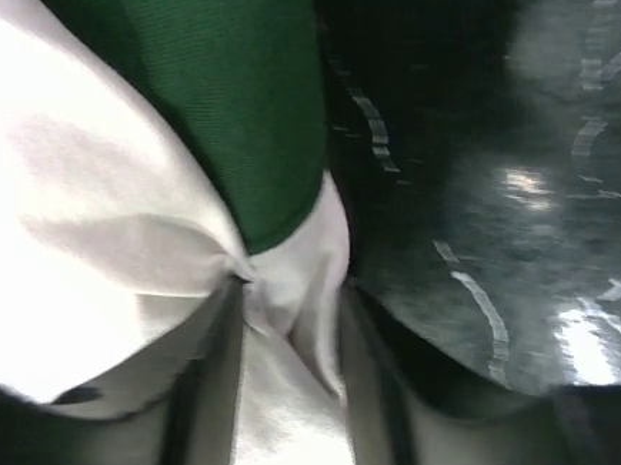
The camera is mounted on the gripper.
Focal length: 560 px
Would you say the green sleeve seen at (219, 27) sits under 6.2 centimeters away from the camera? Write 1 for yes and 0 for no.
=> 0
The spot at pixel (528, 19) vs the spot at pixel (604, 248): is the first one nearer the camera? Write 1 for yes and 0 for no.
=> 1
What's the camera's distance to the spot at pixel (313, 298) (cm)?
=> About 13.1 centimeters.
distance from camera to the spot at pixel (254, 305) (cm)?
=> About 12.7 centimeters.
